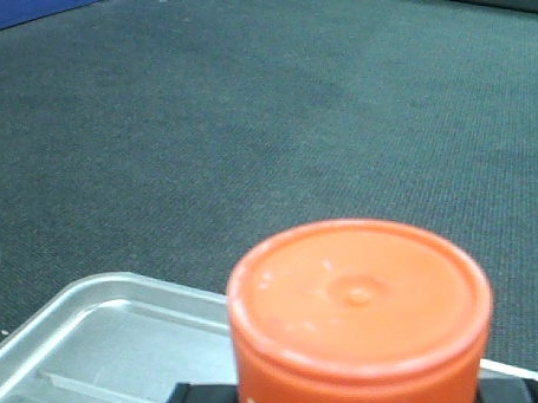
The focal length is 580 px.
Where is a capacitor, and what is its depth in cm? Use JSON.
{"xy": [356, 355], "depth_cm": 8.2}
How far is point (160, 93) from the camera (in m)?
0.375
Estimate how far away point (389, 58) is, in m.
0.494
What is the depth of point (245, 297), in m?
0.091
